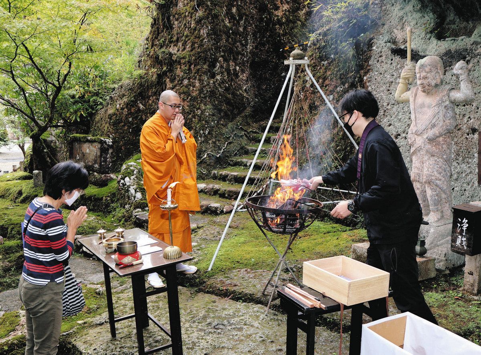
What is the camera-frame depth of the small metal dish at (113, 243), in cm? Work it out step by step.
Edges: (102, 243), (123, 239)
True span across the line of sight ≈ 20.6 cm
Span in the image = √((123 - 102)² + (243 - 239)²) = 21 px
Focal length ≈ 360 px
Depth = focal length × true span / span in the image = 360 × 20.6 / 21 = 353.1 cm
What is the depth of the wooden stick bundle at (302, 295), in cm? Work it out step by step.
Edges: (285, 286), (325, 309)
True span across the line of sight ≈ 30.7 cm
Span in the image = √((325 - 285)² + (309 - 286)²) = 46 px
Depth = focal length × true span / span in the image = 360 × 30.7 / 46 = 240.3 cm
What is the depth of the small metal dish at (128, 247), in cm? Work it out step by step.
Edges: (116, 247), (137, 247)
True span across the line of sight ≈ 18.5 cm
Span in the image = 137 - 116 = 21 px
Depth = focal length × true span / span in the image = 360 × 18.5 / 21 = 317.1 cm
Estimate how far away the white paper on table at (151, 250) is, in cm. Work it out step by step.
Edges: (139, 251), (160, 247)
True span across the line of sight ≈ 21.4 cm
Span in the image = √((160 - 139)² + (251 - 247)²) = 21 px
Depth = focal length × true span / span in the image = 360 × 21.4 / 21 = 366.9 cm
